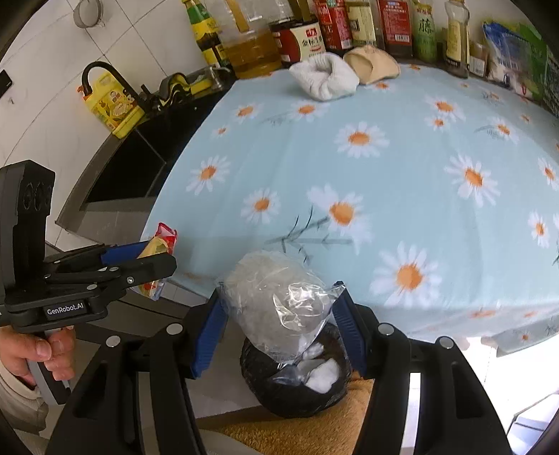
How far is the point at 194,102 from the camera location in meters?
0.455

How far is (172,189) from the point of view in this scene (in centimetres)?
27.1

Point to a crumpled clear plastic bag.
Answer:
(281,300)

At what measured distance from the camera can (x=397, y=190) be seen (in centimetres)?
17.3

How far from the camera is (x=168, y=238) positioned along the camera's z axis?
0.164 meters

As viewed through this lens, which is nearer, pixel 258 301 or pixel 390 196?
pixel 258 301

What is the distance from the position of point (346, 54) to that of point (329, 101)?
0.095m

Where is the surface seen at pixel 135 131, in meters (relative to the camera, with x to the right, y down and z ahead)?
(-0.469, -0.317, 0.555)

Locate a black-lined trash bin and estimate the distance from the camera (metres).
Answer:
(299, 389), 0.441 metres

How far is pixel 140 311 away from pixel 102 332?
34.91 inches

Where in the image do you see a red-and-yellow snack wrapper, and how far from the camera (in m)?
(163,239), 0.161 m

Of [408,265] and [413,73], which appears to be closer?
[408,265]

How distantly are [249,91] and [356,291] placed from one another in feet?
1.274

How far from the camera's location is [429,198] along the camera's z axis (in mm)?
159

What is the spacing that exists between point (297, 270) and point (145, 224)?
0.817 feet

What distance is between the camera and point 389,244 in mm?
154

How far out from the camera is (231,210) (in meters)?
0.218

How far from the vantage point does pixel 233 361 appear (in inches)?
36.68

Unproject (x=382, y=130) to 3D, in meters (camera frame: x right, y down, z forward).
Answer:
(0.117, -0.111, 0.213)

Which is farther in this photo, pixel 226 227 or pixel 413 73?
pixel 413 73
